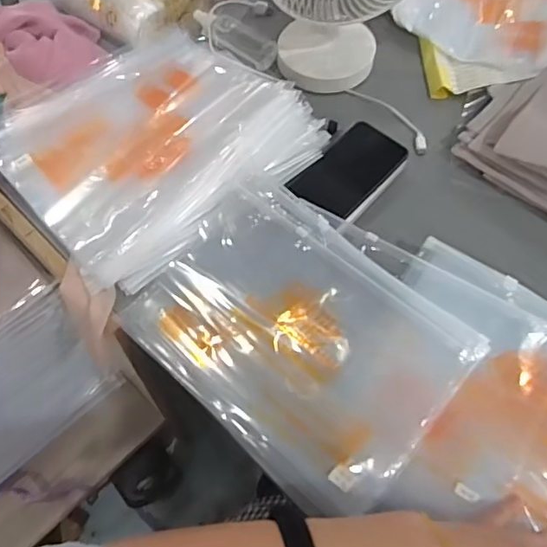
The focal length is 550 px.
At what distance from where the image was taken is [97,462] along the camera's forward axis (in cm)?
91.2

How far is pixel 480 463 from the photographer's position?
1.682ft

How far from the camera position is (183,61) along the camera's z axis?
0.69m

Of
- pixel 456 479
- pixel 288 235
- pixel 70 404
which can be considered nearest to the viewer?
pixel 456 479

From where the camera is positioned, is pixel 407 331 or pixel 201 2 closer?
pixel 407 331

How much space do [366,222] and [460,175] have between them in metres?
0.12

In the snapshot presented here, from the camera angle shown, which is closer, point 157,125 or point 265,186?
point 265,186

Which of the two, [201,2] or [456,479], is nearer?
[456,479]

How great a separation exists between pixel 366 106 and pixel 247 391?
0.39 meters

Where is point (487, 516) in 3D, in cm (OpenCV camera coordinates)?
(17.9, 20.5, 48.8)

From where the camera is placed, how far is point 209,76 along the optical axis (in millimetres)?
685

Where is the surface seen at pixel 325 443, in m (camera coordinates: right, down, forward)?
(0.046, 0.156, 0.514)

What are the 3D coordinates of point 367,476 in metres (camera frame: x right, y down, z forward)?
(0.082, 0.180, 0.500)

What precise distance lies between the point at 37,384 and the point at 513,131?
684 mm

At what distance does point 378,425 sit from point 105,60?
54.3 cm

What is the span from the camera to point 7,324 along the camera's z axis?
0.62 metres

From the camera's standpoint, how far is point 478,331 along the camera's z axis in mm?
548

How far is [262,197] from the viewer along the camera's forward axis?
0.58 metres

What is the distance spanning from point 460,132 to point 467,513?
40.8 cm

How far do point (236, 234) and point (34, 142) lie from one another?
0.27 m

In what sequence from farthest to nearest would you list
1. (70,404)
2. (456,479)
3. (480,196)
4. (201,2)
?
(70,404) > (201,2) > (480,196) > (456,479)

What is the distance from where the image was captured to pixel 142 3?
714mm

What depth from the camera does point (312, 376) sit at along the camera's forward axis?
541mm
